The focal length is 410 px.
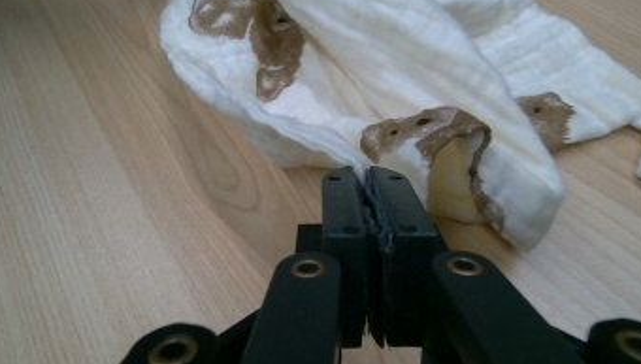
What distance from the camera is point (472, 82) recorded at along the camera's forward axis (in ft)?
0.449

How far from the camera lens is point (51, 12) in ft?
0.801

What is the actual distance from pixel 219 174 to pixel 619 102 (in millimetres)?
163

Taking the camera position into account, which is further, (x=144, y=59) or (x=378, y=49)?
(x=144, y=59)

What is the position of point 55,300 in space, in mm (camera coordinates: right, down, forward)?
(-98, 44, 153)

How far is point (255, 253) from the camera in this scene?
153 mm

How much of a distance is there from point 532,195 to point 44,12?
0.282 metres

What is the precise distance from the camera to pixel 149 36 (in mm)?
223

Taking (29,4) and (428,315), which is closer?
(428,315)

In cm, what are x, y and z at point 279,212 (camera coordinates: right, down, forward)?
(-1.6, 1.2, 16.0)

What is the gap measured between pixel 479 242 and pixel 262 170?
0.288 feet

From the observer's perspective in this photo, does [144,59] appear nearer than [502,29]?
No

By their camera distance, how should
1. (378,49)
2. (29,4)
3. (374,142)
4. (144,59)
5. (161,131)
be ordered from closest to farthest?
(374,142), (378,49), (161,131), (144,59), (29,4)

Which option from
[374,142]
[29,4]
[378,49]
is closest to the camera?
[374,142]

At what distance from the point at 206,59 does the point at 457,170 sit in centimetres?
12.8

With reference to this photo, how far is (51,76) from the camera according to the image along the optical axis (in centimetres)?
21.6

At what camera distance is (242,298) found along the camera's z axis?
0.477 feet

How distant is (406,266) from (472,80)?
0.287ft

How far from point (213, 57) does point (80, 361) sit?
0.432 ft

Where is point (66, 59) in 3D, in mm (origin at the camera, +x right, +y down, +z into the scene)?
(-137, -66, 221)

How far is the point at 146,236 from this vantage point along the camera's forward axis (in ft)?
0.532

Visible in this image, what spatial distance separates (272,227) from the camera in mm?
158

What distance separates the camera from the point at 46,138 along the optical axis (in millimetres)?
194
